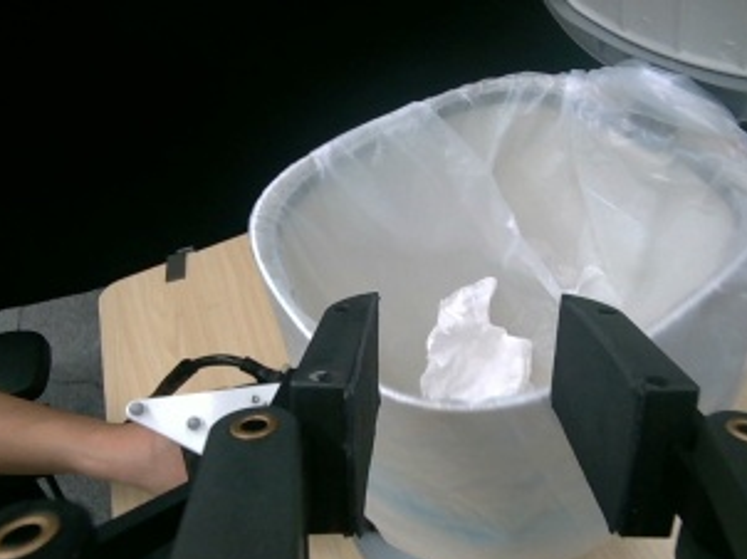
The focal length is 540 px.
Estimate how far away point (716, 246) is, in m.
0.237
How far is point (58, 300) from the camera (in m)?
1.580
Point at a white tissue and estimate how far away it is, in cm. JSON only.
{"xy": [478, 359], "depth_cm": 29.0}
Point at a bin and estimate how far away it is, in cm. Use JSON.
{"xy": [577, 181], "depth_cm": 31.3}
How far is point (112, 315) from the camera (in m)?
0.557
